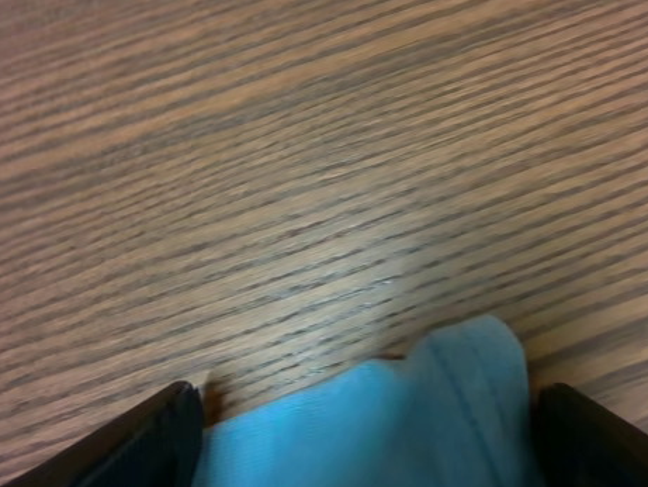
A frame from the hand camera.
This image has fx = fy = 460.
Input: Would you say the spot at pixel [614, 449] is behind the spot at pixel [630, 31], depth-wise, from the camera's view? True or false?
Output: False
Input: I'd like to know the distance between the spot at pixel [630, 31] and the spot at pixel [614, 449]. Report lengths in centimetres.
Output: Approximately 10.4 centimetres
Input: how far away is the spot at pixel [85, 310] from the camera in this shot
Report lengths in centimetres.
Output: Approximately 11.6 centimetres
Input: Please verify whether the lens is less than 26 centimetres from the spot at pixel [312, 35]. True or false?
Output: True
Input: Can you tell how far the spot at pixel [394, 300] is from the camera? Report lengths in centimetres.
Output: Approximately 10.4 centimetres
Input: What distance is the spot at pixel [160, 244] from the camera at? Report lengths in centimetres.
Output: Approximately 11.7 centimetres
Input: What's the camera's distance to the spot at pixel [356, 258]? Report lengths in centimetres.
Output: Approximately 10.8 centimetres
